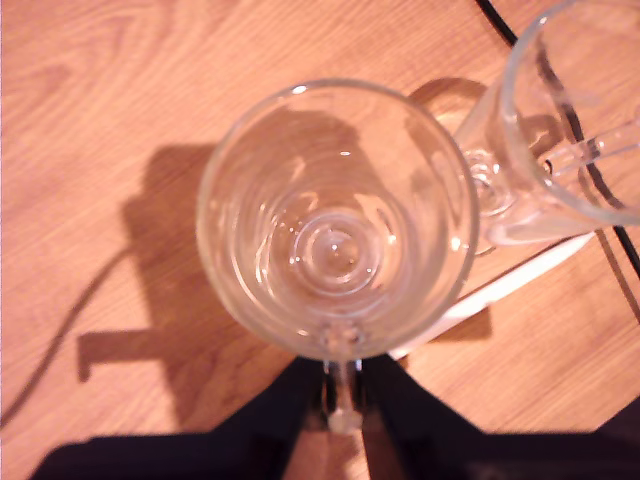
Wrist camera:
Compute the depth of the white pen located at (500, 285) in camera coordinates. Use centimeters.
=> 21.7 cm
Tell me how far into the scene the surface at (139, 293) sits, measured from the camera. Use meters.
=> 0.206 m
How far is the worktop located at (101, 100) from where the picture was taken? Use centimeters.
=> 21.7 cm
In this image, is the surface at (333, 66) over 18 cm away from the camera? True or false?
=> true
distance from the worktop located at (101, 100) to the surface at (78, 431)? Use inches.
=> 6.0 in
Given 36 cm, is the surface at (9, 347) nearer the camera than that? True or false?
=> true
